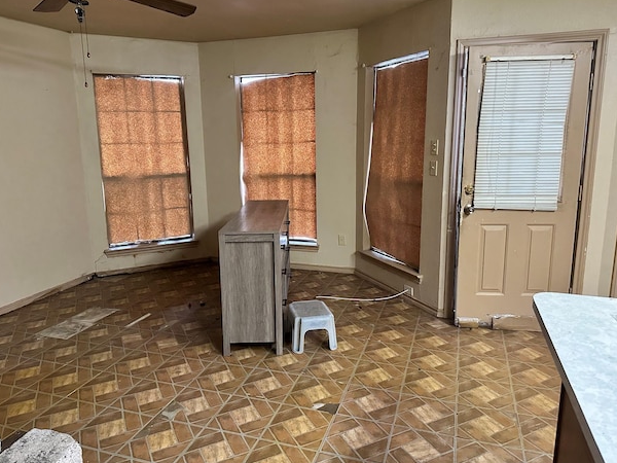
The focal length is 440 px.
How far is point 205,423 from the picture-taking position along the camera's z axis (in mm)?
2323

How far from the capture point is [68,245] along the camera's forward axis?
4.42m

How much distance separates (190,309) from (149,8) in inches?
99.6

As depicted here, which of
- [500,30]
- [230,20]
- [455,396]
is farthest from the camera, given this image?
[230,20]

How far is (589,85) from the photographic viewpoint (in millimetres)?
3005

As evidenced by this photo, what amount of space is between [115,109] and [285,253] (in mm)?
2574

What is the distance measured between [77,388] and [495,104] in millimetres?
3360

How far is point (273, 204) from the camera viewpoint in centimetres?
403

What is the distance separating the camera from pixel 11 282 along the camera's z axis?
12.7 ft

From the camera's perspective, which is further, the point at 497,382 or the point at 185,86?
the point at 185,86

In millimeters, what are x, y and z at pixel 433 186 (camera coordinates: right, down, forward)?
(1010, -362, 3536)

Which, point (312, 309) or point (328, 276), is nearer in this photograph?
point (312, 309)

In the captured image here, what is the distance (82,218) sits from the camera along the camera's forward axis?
459cm

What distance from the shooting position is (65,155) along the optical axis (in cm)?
433

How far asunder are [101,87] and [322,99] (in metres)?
2.32

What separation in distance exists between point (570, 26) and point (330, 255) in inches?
116

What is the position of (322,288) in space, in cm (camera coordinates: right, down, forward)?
(14, 56, 434)

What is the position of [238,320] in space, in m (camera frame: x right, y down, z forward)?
(-0.48, 0.60, 2.98)

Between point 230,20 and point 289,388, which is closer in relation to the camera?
point 289,388

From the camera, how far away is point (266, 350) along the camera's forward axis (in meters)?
3.09

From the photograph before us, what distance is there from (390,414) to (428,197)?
1848 millimetres

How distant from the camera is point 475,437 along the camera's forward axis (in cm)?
218

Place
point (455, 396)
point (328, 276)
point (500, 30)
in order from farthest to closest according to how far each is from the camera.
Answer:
point (328, 276) > point (500, 30) > point (455, 396)
